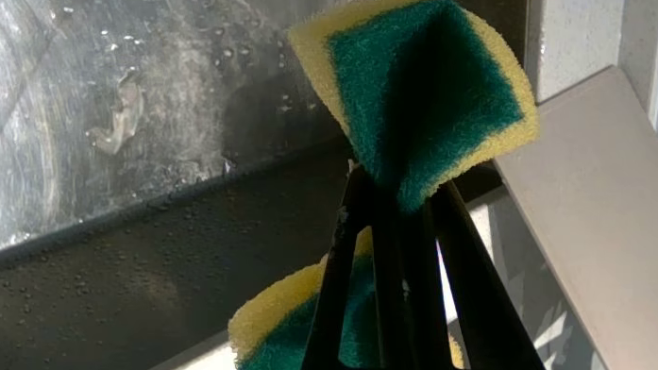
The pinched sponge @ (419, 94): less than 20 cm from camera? Yes.
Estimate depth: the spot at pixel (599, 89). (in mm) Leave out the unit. 613
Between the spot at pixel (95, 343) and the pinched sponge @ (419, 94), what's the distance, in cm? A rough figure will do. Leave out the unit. 34
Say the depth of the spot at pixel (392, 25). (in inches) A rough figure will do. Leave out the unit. 5
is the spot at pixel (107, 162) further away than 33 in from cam No.
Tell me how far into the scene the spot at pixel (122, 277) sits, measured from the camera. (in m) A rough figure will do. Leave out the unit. 0.46
